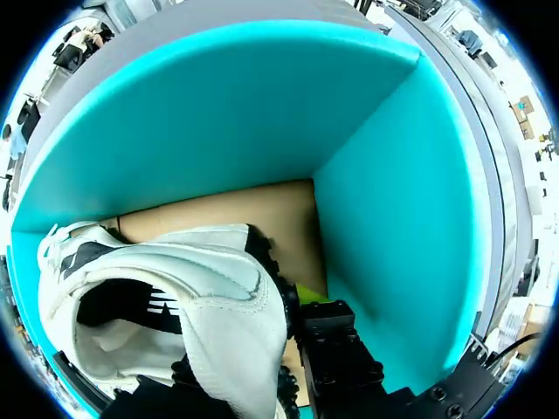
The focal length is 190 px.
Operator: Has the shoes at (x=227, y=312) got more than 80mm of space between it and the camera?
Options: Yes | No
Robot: No
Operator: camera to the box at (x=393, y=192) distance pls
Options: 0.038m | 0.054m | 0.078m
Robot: 0.054m
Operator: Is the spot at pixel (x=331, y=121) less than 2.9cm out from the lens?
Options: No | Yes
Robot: No
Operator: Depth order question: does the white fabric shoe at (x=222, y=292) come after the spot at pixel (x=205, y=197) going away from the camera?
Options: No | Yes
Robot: No
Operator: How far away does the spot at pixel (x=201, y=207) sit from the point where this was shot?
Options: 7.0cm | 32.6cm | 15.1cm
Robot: 15.1cm
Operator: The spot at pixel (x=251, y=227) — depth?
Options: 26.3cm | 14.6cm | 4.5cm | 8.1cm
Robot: 14.6cm
